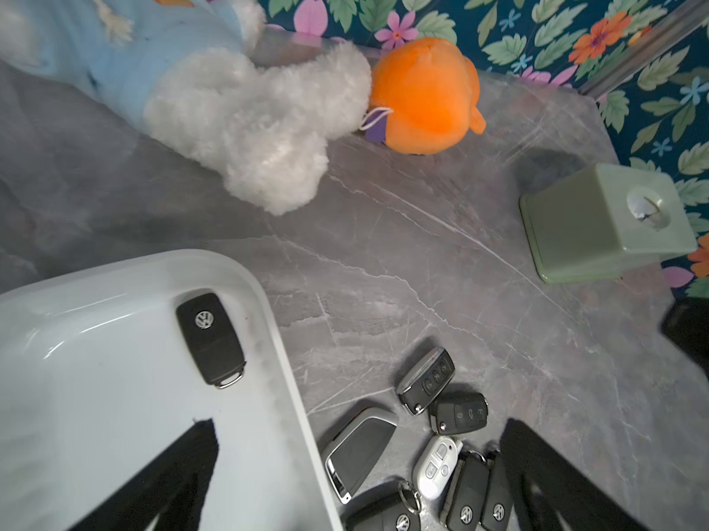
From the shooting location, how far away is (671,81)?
0.544 m

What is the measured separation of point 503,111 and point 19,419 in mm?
633

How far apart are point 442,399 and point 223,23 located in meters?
0.363

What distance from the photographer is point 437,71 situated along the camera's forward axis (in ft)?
0.935

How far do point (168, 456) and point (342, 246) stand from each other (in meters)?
0.244

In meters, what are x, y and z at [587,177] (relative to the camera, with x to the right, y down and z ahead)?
(0.289, -0.103, 0.356)

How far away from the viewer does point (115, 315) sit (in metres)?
0.227

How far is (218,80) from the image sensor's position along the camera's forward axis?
0.664 feet

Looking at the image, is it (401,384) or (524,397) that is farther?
(524,397)

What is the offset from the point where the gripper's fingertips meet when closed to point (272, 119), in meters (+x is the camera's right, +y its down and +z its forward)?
(-0.051, -0.130, 0.079)

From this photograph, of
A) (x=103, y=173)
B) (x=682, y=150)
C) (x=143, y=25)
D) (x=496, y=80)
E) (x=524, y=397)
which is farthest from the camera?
(x=682, y=150)

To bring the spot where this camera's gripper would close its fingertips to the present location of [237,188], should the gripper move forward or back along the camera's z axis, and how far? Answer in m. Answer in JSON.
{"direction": "forward", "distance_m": 0.103}

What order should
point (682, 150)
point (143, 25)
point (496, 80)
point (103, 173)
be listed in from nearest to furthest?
point (143, 25) < point (103, 173) < point (496, 80) < point (682, 150)

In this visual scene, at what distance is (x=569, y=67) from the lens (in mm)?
554

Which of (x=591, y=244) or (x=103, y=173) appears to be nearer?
(x=103, y=173)

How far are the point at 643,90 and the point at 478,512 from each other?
78.5 cm

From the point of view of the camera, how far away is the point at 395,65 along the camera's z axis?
0.291 meters

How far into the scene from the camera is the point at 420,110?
29.3cm

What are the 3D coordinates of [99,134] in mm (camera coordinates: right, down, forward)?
(-215, -104, 260)

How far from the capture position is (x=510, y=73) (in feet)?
1.761

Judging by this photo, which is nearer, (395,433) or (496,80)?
(395,433)

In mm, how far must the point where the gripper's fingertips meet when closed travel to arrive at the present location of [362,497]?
212

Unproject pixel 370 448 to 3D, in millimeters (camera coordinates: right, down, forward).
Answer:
(14, 150, 260)

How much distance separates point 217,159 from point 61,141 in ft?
0.508

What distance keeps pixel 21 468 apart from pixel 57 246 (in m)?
0.139

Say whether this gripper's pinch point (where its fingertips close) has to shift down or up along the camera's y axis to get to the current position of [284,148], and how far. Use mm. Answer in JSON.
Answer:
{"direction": "up", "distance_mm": 114}

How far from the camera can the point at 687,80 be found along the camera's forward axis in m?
0.526
